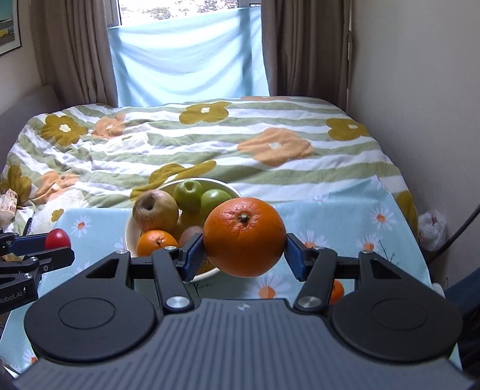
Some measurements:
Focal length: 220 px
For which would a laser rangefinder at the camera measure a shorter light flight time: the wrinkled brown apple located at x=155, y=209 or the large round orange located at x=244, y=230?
The large round orange.
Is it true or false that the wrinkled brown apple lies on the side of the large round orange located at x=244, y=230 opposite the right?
True.
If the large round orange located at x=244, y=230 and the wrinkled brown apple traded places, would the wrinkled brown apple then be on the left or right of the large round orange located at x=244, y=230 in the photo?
Right.
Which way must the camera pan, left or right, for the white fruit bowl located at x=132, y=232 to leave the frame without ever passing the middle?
Right.
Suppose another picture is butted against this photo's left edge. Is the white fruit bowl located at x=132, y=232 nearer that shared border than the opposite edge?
Yes.
